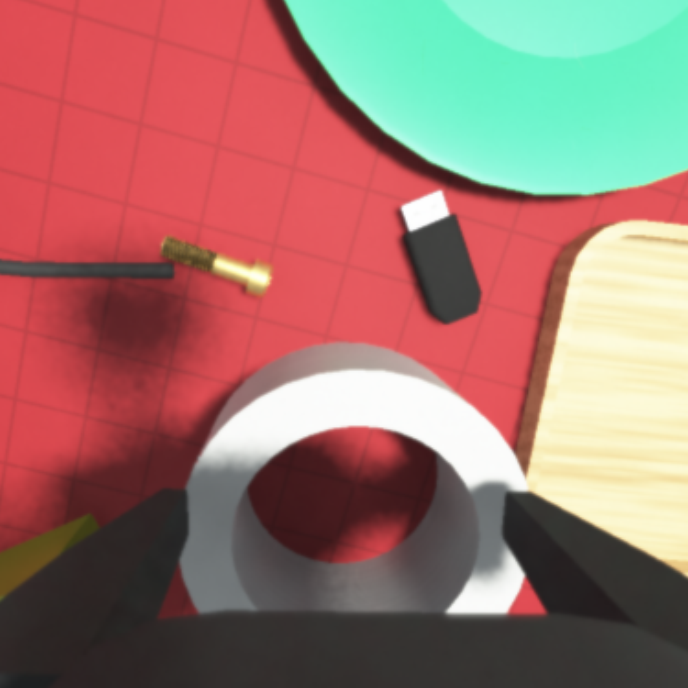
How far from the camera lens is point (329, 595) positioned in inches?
7.41

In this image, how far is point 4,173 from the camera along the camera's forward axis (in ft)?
0.57

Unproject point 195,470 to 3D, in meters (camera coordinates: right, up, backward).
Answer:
(-0.044, -0.037, -0.148)

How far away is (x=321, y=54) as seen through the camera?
0.534 feet

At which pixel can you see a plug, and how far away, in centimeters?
(441, 259), 18.4 centimeters

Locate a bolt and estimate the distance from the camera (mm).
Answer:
[221,265], 175 mm

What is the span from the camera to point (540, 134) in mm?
176

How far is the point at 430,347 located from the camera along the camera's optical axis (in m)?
0.20

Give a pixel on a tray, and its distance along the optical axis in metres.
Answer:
(683, 399), 0.207 metres

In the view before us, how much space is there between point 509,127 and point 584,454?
0.12 metres

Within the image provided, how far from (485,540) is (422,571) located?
3.8cm

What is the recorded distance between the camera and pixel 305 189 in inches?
7.24

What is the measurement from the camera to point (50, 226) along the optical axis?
17.7 centimetres

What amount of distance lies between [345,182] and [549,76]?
73 mm

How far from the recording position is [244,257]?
0.609 ft

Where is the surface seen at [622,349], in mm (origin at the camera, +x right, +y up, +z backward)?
(102, -3, -201)
